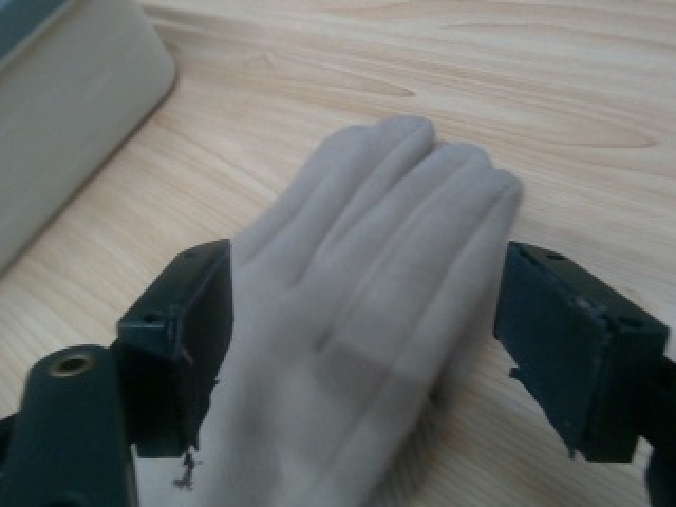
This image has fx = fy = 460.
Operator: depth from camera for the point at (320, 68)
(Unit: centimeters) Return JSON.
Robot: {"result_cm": 24.4}
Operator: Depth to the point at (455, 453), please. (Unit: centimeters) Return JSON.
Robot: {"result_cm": 13.7}
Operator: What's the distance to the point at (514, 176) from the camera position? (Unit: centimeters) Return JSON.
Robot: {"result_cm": 17.0}
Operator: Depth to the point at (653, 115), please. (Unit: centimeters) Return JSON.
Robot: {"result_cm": 17.4}
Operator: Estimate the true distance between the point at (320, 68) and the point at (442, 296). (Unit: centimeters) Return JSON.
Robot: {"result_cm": 16.8}
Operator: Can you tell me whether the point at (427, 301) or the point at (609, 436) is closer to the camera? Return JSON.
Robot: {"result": "point at (609, 436)"}
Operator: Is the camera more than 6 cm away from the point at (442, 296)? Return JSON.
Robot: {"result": true}
